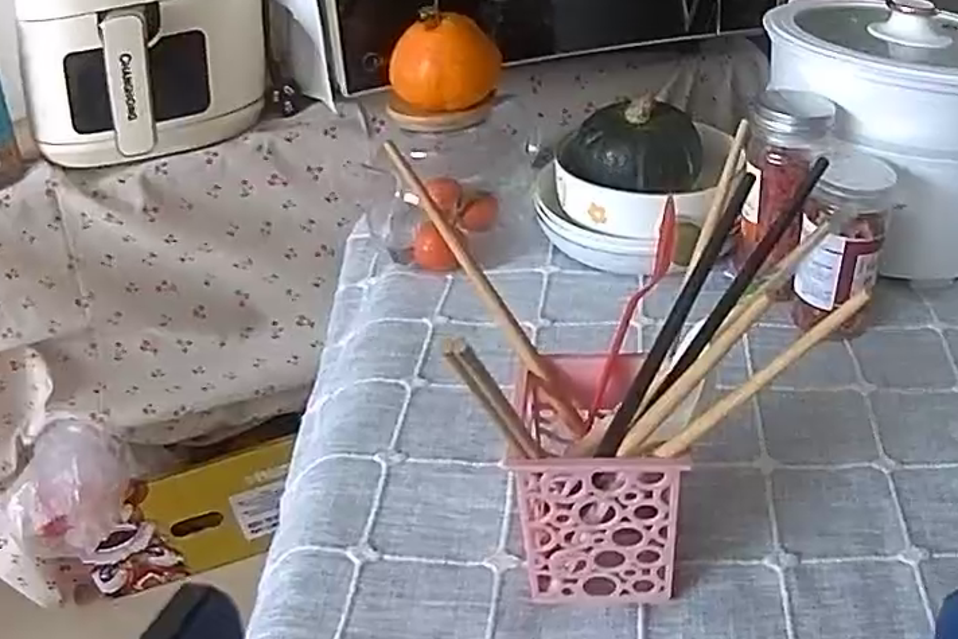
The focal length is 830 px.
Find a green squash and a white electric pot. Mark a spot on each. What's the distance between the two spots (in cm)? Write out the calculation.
Green squash: pixel (633, 147), depth ≈ 59.5 cm
White electric pot: pixel (939, 93), depth ≈ 50.0 cm
Gap in the image plane ≈ 20.4 cm
Depth gap = 59.5 - 50.0 = 9.5 cm
Straight-line distance = √(gap in the image plane² + depth gap²) = √(20.4² + 9.5²) = 22.5 cm
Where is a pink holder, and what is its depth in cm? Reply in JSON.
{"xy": [603, 523], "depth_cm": 35.4}
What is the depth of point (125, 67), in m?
0.534
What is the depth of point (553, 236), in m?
0.626
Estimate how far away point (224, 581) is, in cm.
76.6
